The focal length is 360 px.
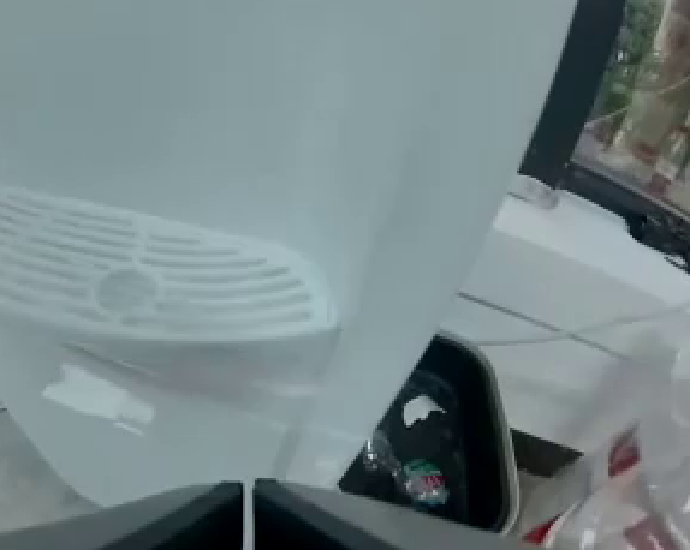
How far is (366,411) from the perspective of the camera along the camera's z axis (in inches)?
4.96

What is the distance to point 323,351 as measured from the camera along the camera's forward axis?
111mm

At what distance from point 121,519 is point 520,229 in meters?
0.466

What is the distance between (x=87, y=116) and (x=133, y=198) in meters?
0.035

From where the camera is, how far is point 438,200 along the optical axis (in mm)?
86

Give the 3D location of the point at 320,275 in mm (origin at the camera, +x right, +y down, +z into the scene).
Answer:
(-8, 0, 118)

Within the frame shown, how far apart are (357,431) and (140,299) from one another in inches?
3.66

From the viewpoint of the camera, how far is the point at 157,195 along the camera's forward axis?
0.118 m

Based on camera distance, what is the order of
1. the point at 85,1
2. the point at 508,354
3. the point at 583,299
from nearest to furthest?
the point at 85,1 < the point at 583,299 < the point at 508,354

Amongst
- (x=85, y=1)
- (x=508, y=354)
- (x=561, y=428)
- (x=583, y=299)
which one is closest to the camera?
(x=85, y=1)

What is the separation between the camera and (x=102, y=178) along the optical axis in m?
0.116

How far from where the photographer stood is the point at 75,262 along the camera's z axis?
10.2cm

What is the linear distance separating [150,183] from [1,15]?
3.60 inches

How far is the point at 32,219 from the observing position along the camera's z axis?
11.2cm

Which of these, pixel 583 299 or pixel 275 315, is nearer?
pixel 275 315

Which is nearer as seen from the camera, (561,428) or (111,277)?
(111,277)

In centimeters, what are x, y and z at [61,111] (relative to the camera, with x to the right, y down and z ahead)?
(-10.0, -6.4, 10.1)

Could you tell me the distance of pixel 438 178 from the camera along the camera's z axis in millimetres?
84

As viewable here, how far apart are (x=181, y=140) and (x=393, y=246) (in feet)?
0.242

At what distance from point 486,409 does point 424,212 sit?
0.399 meters

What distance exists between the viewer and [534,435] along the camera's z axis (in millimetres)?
554

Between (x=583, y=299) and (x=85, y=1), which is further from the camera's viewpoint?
(x=583, y=299)

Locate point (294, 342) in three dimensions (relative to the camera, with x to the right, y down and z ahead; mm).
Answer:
(-15, 20, 106)
